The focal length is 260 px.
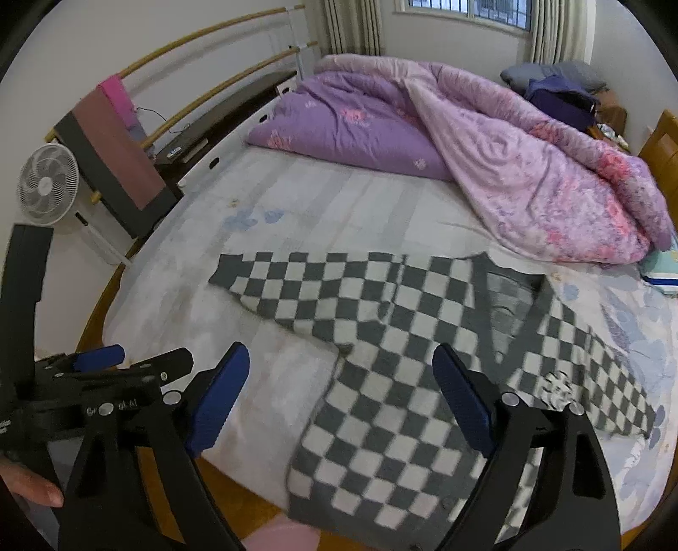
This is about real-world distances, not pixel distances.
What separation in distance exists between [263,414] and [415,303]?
0.384 metres

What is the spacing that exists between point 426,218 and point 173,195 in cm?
144.6

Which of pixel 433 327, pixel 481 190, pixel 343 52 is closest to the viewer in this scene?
pixel 433 327

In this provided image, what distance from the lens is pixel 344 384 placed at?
0.465 metres

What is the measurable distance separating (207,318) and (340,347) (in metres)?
0.337

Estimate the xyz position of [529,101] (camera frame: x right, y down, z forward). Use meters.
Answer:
(1.381, -1.271, 1.188)

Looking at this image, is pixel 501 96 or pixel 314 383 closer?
pixel 314 383

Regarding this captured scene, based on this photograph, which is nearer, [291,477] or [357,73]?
[291,477]

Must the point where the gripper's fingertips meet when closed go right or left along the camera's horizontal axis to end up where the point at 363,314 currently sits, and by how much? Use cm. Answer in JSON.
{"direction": "right", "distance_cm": 5.0}

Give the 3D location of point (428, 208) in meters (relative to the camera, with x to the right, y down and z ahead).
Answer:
(0.245, -0.188, 0.670)

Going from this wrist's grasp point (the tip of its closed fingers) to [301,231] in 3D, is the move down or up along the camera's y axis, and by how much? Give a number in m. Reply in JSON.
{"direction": "up", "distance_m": 0.156}

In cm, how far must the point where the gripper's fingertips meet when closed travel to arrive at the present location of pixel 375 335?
38.0

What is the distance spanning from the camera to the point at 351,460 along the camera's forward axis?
383mm

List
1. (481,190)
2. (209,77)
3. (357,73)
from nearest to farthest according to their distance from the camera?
1. (481,190)
2. (357,73)
3. (209,77)

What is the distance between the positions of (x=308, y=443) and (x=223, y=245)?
54.9 cm

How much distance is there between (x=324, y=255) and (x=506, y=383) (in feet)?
1.625

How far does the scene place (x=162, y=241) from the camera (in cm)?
73.1

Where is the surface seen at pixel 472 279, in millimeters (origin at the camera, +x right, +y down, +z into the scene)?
(296, 6, 527)

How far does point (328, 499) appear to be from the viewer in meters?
0.349

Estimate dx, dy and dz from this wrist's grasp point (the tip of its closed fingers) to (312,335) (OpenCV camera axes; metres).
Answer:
(-0.052, 0.079, 0.383)

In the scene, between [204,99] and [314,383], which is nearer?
[314,383]

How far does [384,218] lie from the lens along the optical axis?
2.190ft

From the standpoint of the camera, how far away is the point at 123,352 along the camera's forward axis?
18.4 centimetres

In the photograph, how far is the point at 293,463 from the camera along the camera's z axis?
39.0 centimetres

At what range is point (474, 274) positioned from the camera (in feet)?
1.741

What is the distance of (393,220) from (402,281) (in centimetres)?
19.3

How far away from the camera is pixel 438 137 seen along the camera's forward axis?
660 millimetres
